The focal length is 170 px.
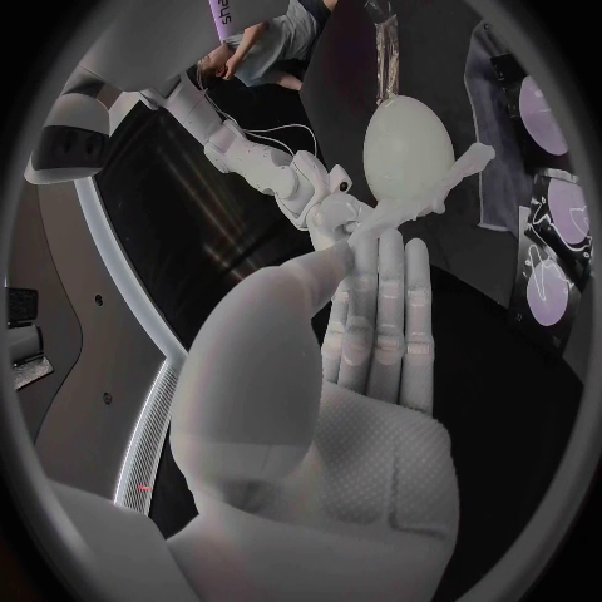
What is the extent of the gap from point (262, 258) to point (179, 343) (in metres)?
1.026

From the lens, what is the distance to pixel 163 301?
3.989 feet

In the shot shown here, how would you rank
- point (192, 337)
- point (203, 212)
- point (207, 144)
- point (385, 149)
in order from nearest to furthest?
point (385, 149)
point (207, 144)
point (203, 212)
point (192, 337)

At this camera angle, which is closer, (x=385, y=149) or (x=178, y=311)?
(x=385, y=149)

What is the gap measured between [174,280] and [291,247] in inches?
39.09

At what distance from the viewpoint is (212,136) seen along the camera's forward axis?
36.5cm

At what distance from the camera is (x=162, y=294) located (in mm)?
1193

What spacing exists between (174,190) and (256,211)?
638 mm

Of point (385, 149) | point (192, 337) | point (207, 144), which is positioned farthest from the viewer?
point (192, 337)

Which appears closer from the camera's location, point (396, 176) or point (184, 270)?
point (396, 176)

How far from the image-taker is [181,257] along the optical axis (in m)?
1.126

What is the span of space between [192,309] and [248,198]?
0.871 metres

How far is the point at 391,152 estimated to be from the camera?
0.597 ft

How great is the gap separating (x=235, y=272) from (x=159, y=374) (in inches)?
36.24

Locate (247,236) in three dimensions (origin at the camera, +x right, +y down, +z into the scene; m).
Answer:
(-0.405, -0.383, 1.173)

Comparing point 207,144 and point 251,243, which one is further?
point 251,243

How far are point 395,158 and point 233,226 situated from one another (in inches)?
45.98

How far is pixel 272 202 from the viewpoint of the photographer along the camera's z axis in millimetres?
1105

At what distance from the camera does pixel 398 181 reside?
197mm

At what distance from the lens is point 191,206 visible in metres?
1.007

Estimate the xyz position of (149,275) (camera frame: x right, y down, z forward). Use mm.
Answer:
(-1323, -185, 1116)

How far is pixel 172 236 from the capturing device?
1.053 meters

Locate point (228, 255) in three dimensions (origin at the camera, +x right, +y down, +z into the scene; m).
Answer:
(-0.559, -0.283, 1.198)
